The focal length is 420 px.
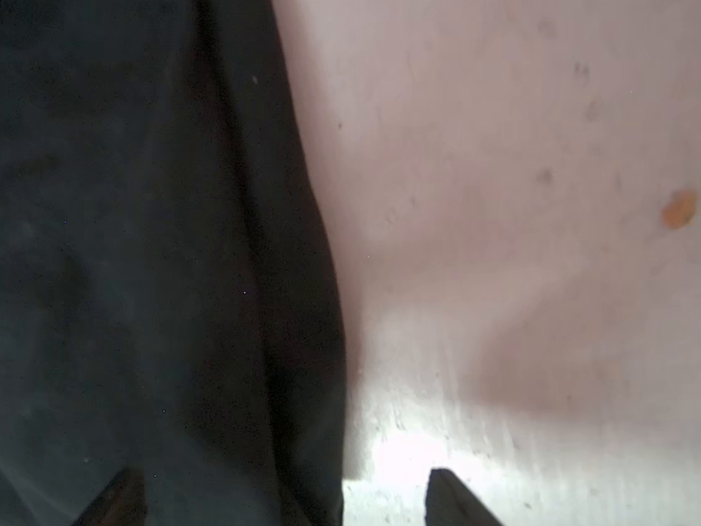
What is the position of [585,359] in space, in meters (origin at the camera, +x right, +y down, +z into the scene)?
(0.055, 0.022, 0.113)

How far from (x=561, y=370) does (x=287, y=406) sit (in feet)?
0.24

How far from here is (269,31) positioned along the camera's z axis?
10.7 centimetres

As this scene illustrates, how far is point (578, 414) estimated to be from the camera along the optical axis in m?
0.12

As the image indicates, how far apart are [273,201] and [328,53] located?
0.128ft

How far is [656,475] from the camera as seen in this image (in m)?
0.11

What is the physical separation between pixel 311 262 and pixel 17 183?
9.4 centimetres

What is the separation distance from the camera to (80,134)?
0.11 m

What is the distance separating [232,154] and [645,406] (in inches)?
4.59

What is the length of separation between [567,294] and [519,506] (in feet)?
0.18

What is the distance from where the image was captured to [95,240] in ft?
0.37

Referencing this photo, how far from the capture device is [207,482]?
0.12 meters

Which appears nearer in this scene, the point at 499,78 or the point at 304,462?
the point at 499,78

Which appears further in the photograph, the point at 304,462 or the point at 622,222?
the point at 304,462

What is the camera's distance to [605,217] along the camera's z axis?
10.6cm

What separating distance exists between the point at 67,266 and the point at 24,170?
1.22 inches

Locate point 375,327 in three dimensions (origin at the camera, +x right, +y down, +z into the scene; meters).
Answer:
(0.006, 0.017, 0.122)

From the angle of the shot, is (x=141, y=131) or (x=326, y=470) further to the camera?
(x=326, y=470)

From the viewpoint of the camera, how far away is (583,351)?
112mm

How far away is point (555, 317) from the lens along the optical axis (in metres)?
0.11

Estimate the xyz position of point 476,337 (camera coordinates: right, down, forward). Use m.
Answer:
(0.032, 0.018, 0.117)
